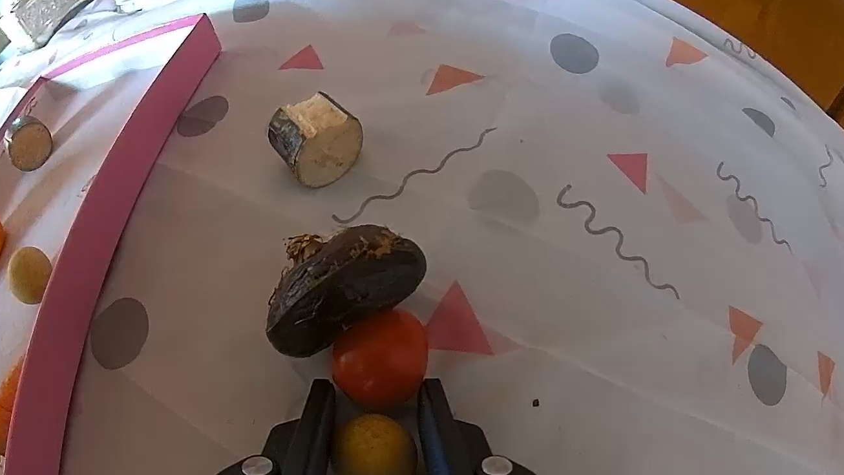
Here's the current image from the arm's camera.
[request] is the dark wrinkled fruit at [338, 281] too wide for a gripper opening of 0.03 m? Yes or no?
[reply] yes
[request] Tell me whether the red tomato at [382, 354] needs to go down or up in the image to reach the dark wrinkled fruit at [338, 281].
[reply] up
